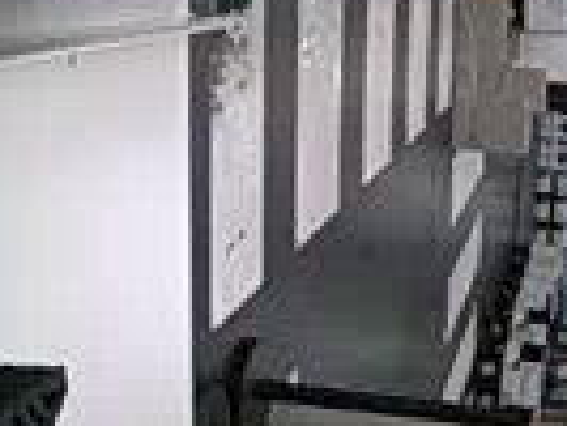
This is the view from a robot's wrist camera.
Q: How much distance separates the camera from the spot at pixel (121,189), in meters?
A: 0.578 m
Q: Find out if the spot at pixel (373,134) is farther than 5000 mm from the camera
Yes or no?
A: No
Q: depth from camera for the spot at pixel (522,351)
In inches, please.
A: 385.3 in
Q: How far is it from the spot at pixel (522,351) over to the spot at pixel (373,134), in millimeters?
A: 6159 mm
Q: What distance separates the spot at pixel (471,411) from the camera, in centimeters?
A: 281.9 cm
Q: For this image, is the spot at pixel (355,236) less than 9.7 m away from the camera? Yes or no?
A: Yes
